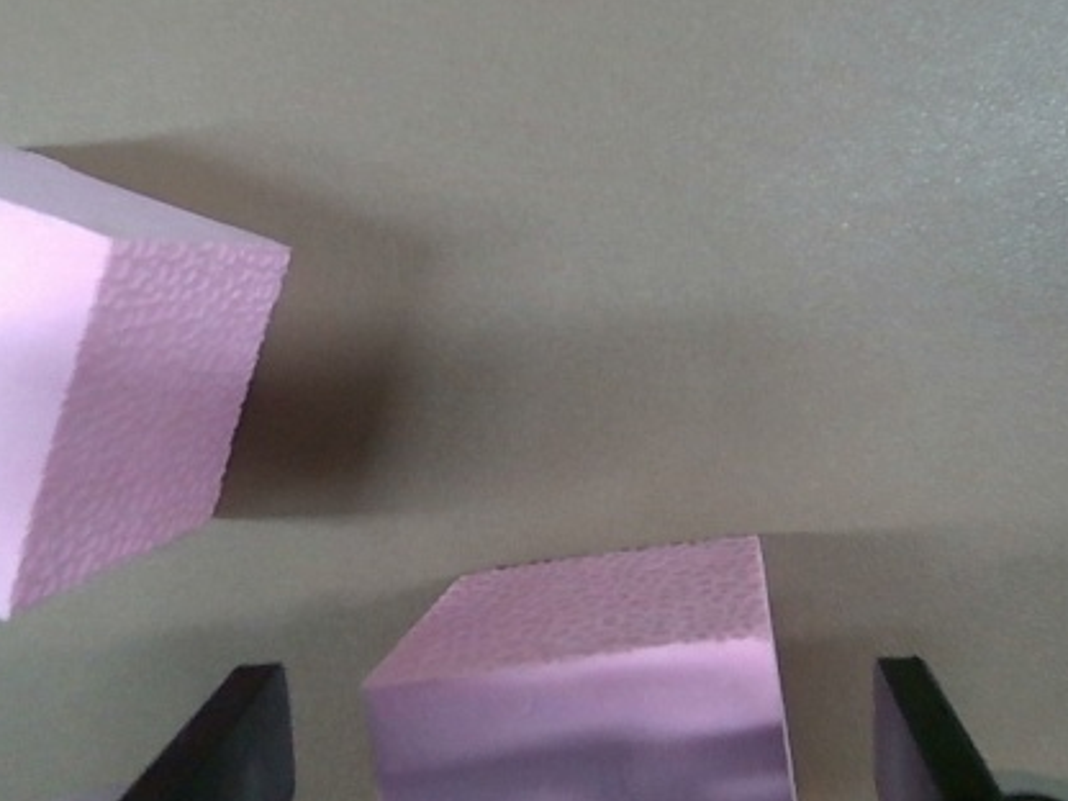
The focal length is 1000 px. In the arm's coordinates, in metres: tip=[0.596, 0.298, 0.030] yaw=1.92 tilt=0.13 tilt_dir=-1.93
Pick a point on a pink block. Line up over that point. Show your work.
Pink block: at (589, 745)
Where the gripper would land: (584, 673)
Offset right in the image ≈ 0.004 m
Offset up in the image ≈ -0.001 m
Image right, in the arm's axes = (cos(yaw), sin(yaw)) = (cos(1.92), sin(1.92)) = (-0.342, 0.940)
Image up, in the arm's axes = (-sin(yaw), cos(yaw)) = (-0.940, -0.342)
Move = offset right × image right + offset up × image up = 0.004 × (-0.342, 0.940) + (-0.001) × (-0.940, -0.342) = (0.000, 0.004) m
Target = tip + move = (0.596, 0.298) + (0.000, 0.004) = (0.596, 0.302) m
Distance to move = √(0.000² + 0.004²) = 0.004 m
Already lined up (within 0.02 m)? 0.004 < 0.02, so yes
